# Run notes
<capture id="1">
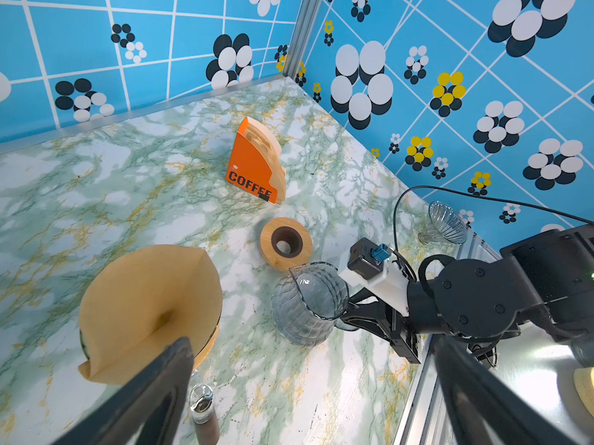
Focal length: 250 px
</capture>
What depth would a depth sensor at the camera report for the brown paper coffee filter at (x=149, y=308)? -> About 9.6 inches
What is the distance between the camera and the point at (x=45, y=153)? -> About 16.5 inches
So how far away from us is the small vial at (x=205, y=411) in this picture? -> About 9.8 inches
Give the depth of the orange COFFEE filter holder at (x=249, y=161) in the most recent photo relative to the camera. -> About 18.0 inches
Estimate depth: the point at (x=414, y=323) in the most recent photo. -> About 11.2 inches
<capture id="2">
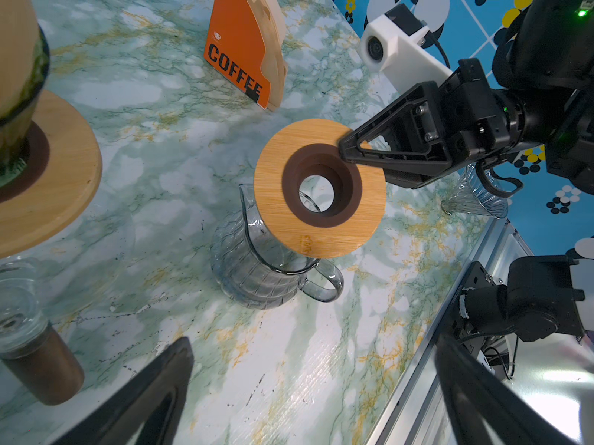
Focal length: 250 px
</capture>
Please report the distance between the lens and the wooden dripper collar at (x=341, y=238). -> About 7.2 inches
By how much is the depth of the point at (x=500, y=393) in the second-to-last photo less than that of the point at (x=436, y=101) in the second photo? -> 4.3 inches
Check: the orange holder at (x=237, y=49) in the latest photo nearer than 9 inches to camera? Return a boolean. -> False
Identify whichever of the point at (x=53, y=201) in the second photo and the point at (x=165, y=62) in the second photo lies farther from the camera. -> The point at (x=165, y=62) in the second photo
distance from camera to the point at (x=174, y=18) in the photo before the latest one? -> About 18.8 inches
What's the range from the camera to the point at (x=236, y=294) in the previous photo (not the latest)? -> About 16.3 inches
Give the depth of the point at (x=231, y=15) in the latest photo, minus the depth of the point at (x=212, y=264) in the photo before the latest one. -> 2.8 inches
